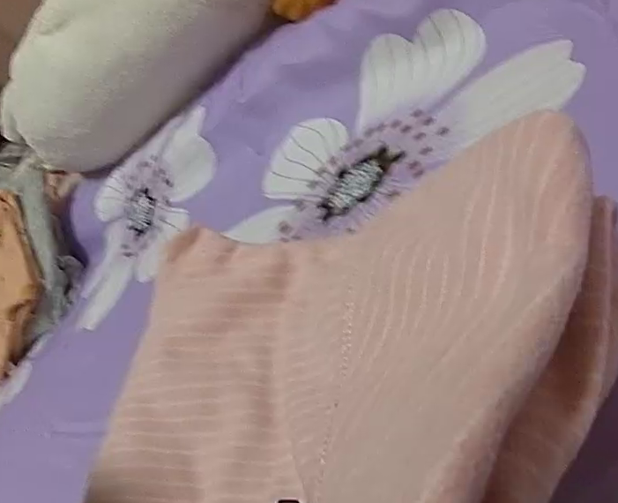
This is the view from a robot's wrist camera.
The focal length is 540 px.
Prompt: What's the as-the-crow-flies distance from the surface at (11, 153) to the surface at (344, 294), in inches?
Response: 58.5 inches

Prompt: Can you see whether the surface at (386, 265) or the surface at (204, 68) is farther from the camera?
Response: The surface at (204, 68)

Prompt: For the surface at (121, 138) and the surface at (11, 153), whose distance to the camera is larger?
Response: The surface at (11, 153)

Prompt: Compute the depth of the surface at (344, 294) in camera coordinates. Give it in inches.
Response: 6.2 inches

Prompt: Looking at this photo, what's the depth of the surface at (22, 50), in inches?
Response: 19.6 inches

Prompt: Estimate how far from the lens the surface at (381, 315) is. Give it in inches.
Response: 5.3 inches

